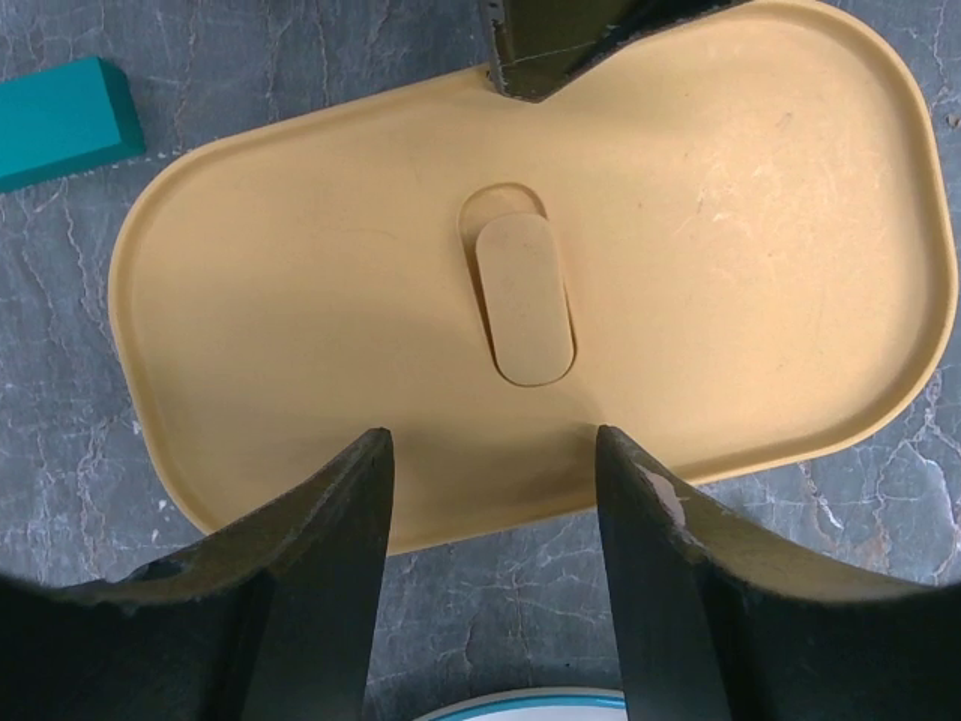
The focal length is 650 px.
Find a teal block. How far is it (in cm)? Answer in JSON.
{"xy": [42, 126], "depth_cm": 18.5}
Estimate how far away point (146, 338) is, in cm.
15.4
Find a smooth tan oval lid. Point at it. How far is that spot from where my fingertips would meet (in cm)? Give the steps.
Where the fingertips would meet: pixel (492, 443), depth ~ 14.9 cm
Smooth tan oval lid: pixel (723, 168), depth ~ 14.4 cm
Ahead = object depth - fingertip depth = 14.4 - 14.9 = -0.5 cm
Right of the fingertips ~ 5.1 cm
Down from the fingertips ~ -6.1 cm
Straight-line distance = sqrt(ahead**2 + right**2 + down**2) = sqrt((-0.5)**2 + 5.1**2 + (-6.1)**2) = 8.0 cm
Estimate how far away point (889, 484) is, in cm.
19.9
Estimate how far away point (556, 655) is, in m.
0.209
